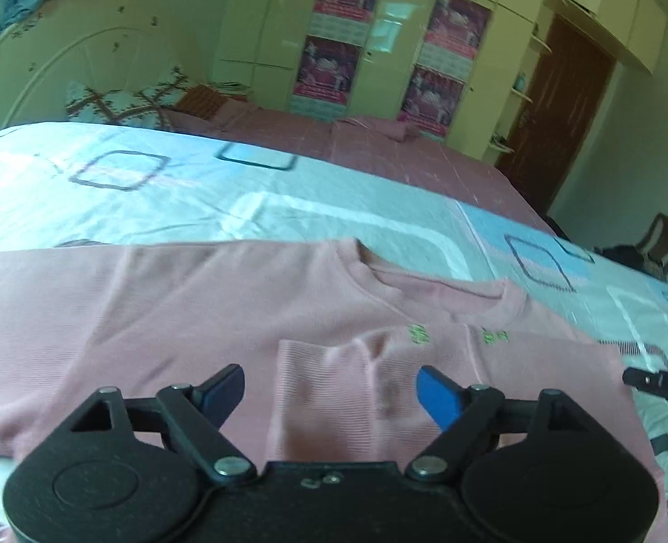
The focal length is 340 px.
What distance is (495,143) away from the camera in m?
2.40

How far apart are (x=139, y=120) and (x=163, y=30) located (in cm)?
69.8

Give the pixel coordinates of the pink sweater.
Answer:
[161,309]

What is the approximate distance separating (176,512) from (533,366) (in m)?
0.28

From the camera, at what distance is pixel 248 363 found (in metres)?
0.19

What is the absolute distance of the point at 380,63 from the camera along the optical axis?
6.395ft

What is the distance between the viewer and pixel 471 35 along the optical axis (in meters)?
1.75

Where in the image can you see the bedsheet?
[295,202]

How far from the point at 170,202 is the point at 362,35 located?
218.4cm

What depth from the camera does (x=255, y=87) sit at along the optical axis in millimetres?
2078

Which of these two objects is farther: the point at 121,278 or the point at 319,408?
the point at 121,278

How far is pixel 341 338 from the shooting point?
21.6 centimetres

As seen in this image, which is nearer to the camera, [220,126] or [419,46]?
[220,126]

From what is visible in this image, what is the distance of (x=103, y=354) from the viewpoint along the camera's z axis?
159mm

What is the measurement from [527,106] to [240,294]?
3.21 meters

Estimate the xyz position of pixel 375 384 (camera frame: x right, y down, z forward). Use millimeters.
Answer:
(25, 66, 189)

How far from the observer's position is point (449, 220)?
0.42m

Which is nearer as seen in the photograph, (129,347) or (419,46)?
(129,347)

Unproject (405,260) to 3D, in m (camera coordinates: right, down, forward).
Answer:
(0.071, -0.011, 0.325)
